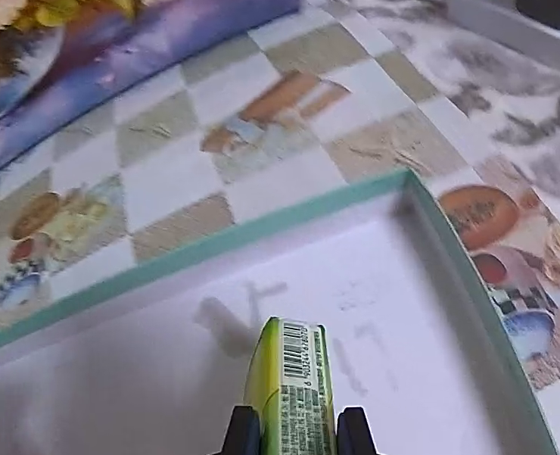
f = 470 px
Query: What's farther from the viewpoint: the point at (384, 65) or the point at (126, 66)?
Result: The point at (126, 66)
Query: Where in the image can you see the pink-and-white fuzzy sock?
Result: I can't tell, because I don't see any pink-and-white fuzzy sock.
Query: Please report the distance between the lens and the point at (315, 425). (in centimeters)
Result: 11.1 cm
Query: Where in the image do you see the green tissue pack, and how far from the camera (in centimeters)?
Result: (293, 400), 11.6 cm
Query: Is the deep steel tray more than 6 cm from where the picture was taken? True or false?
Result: No deep steel tray in view, so I can't say.
